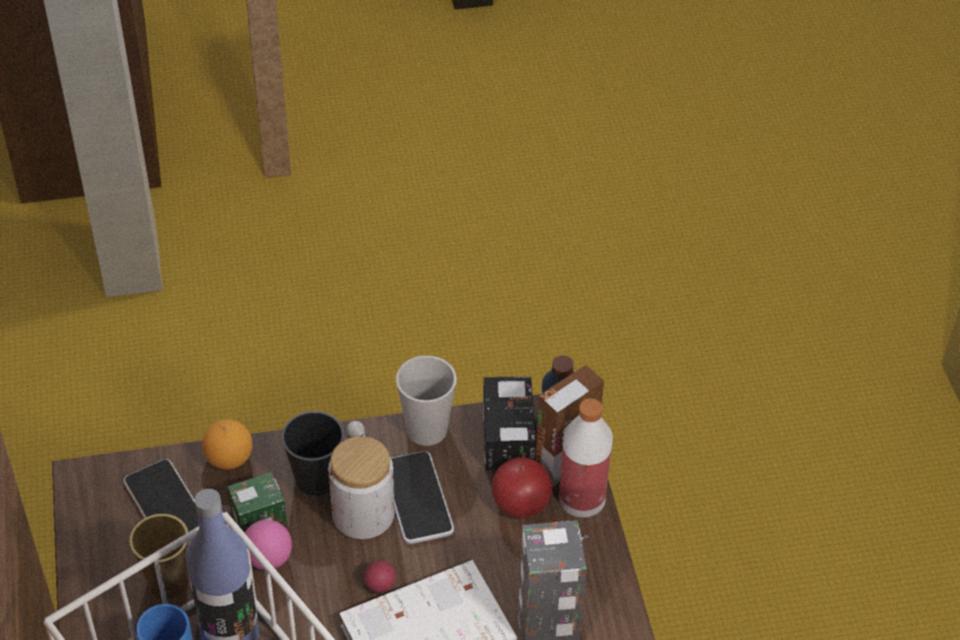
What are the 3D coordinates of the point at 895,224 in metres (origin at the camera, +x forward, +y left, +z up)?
(4.178, -0.974, 0.224)

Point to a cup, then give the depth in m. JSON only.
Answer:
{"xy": [153, 540], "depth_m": 2.360}

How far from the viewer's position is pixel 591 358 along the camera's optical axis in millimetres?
3891

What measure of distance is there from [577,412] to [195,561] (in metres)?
0.562

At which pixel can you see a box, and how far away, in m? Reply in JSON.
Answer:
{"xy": [551, 581], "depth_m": 2.191}

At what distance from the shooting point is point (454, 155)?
4311mm

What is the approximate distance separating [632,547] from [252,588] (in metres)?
1.443

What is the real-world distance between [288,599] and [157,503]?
13.24 inches

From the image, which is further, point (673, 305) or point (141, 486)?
point (673, 305)

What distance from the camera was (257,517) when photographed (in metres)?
2.419

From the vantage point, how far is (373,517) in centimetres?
239.9

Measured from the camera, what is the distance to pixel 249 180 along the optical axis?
13.919 ft

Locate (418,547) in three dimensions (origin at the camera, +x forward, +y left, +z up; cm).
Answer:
(243.0, 8.4, -31.0)

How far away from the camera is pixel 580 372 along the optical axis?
2417 mm

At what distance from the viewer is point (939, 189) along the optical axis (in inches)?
167.66

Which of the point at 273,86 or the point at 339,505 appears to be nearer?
the point at 339,505

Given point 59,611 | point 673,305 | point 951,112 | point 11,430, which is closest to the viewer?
point 59,611

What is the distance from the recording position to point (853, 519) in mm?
3618

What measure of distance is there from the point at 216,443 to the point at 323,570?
0.774 ft
